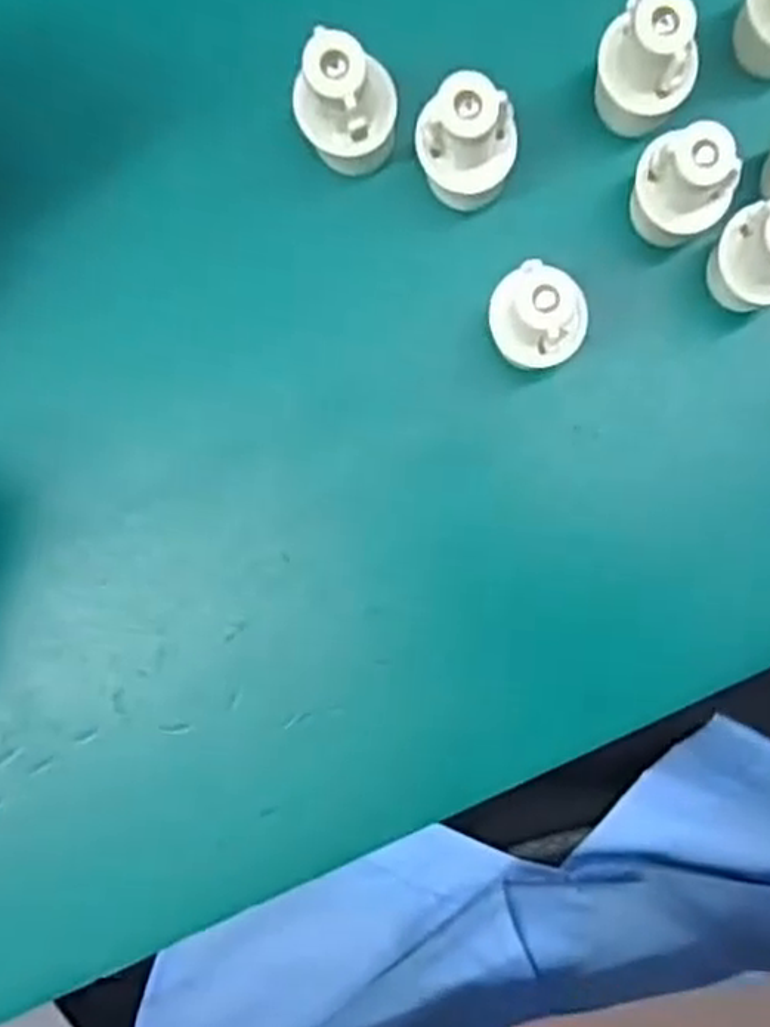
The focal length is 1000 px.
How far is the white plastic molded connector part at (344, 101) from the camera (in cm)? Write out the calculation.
Endpoints: (344, 30), (344, 175)
Real span ≈ 3.5 cm
Span in pixels = 175 − 30 = 145 px
Depth = focal length × real span ÷ span in pixels = 1000 × 3.5 ÷ 145 = 24.1 cm
